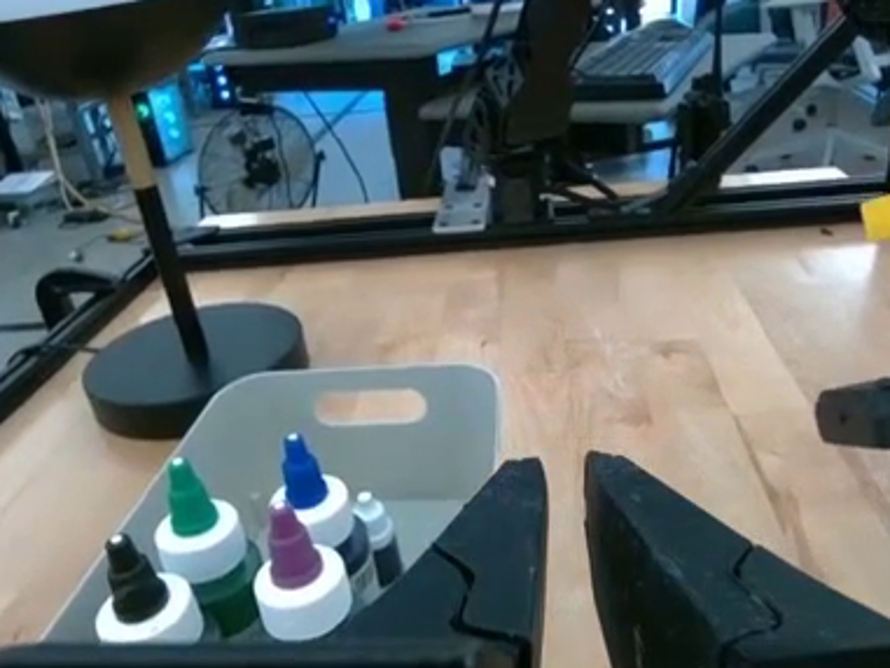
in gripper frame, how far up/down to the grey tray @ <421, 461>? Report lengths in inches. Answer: down 5.4 in
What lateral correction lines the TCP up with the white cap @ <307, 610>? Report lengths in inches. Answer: left 2.5 in
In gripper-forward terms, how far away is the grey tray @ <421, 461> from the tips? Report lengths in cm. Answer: ~25.3 cm
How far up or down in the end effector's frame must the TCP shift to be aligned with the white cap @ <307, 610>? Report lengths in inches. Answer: down 3.7 in
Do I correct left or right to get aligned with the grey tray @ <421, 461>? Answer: left
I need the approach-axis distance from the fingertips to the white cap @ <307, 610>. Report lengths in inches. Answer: ~3.3 in
